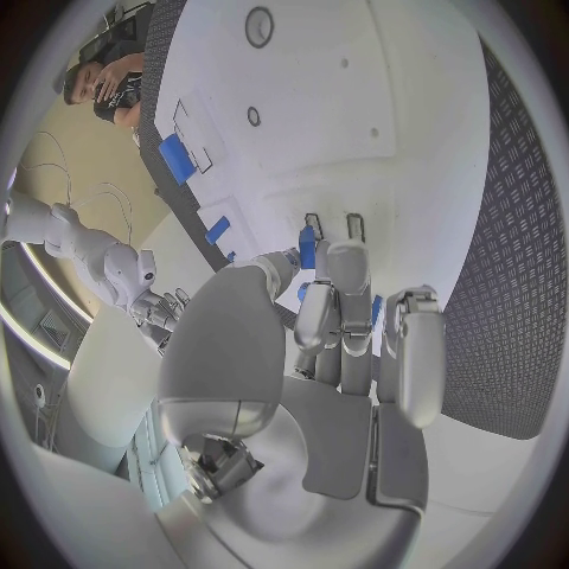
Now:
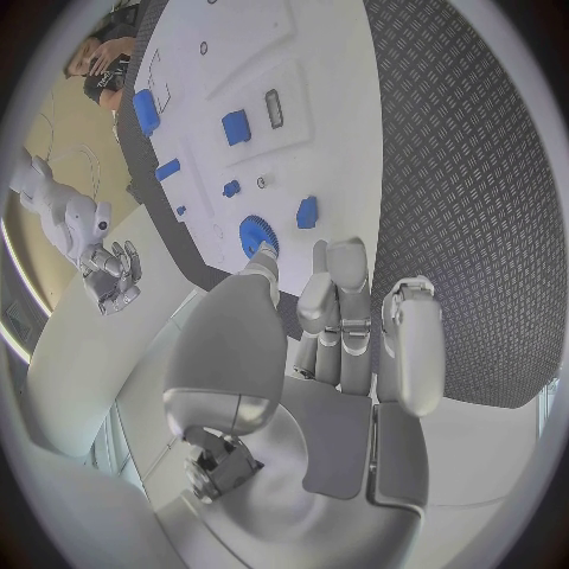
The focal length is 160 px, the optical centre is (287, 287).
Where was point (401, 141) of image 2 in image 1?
[468, 283]
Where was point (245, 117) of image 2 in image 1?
[318, 220]
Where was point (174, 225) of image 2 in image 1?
[217, 251]
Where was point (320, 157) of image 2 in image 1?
[394, 277]
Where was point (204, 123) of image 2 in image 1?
[258, 196]
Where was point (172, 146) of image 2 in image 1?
[214, 196]
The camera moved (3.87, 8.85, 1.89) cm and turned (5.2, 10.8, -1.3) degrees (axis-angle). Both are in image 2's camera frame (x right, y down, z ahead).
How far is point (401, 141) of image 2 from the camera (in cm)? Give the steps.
Same point in image 1: (468, 283)
Lens distortion: too large to triangulate
Depth ≈ 7.6 cm
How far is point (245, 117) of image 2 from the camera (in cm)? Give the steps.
Same point in image 1: (318, 220)
Lens distortion: too large to triangulate
Depth ≈ 10.8 cm
